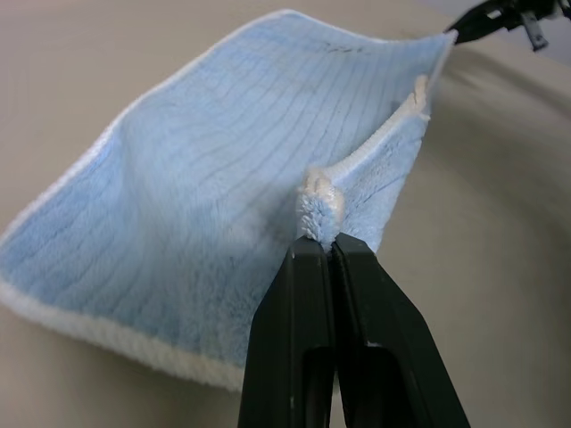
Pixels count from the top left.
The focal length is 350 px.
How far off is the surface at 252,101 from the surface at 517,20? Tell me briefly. Between the surface at 517,20 and the surface at 252,101, the distance is 26.4 cm.
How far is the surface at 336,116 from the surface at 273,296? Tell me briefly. The distance from the surface at 336,116 to the surface at 273,296 is 16.7 cm.
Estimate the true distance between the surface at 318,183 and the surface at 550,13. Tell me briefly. As the crow flies, the surface at 318,183 to the surface at 550,13 is 33.5 cm.
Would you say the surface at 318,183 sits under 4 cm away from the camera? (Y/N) N
